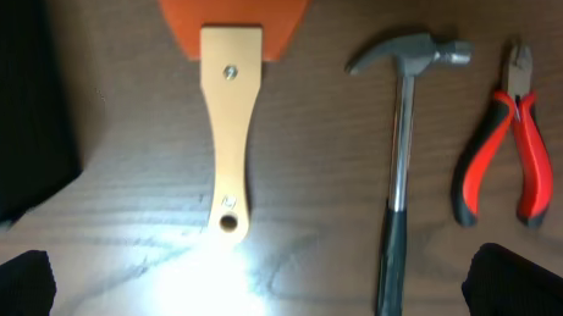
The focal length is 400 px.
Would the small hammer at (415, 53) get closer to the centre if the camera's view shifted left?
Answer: no
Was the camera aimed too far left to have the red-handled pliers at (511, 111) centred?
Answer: yes
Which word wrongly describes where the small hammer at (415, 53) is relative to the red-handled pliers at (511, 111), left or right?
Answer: right
